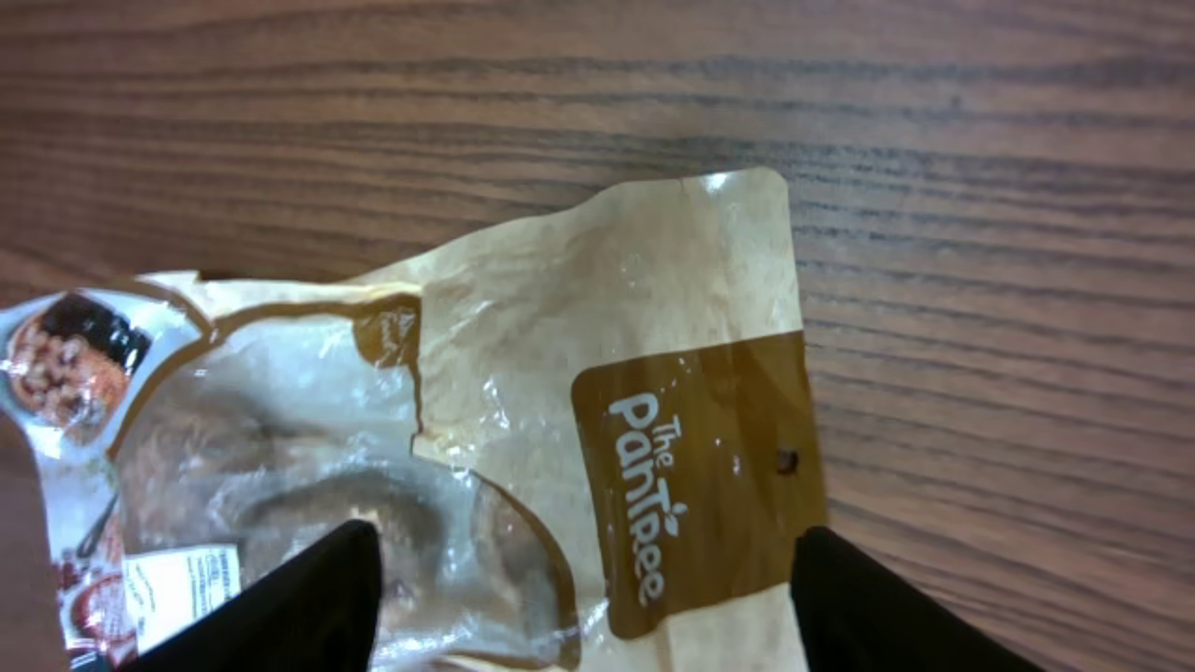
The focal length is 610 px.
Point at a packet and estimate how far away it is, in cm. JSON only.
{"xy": [525, 398], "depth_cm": 15.9}
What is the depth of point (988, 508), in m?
0.160
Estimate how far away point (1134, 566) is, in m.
0.156
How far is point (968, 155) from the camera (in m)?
0.152
